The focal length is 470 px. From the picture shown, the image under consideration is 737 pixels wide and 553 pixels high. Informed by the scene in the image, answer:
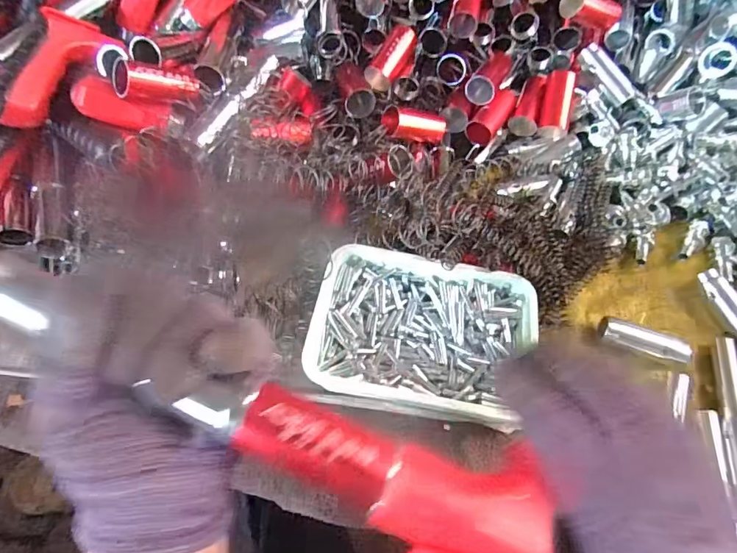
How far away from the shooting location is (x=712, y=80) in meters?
0.497

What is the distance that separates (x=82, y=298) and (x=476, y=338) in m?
0.292

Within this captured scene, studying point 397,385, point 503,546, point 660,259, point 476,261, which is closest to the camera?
point 503,546

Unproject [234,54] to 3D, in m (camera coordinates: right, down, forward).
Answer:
(-0.133, -0.220, 0.464)

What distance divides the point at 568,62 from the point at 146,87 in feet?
1.449

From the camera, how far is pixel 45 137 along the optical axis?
43.1 centimetres

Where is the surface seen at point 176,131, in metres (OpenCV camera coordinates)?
(-0.170, -0.129, 0.415)

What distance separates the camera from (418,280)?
0.408m

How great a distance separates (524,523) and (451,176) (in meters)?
0.341

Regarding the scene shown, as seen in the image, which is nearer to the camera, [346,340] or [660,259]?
[346,340]

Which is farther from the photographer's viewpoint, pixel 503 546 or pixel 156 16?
pixel 156 16

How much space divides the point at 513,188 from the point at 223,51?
31.7 cm

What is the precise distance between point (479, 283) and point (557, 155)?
193mm

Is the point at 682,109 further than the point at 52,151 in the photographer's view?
Yes

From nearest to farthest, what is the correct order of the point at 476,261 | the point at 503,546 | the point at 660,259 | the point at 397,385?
1. the point at 503,546
2. the point at 397,385
3. the point at 476,261
4. the point at 660,259

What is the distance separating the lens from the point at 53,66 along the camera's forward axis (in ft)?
1.336

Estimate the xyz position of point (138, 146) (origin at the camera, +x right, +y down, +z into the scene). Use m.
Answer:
(-0.196, -0.110, 0.398)

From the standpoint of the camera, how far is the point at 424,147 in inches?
19.44

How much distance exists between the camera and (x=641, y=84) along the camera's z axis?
52.0cm

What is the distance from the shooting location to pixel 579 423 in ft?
0.632

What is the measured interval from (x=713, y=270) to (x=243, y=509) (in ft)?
1.646

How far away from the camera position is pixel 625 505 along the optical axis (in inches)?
7.01

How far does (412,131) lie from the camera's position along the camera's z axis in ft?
1.591
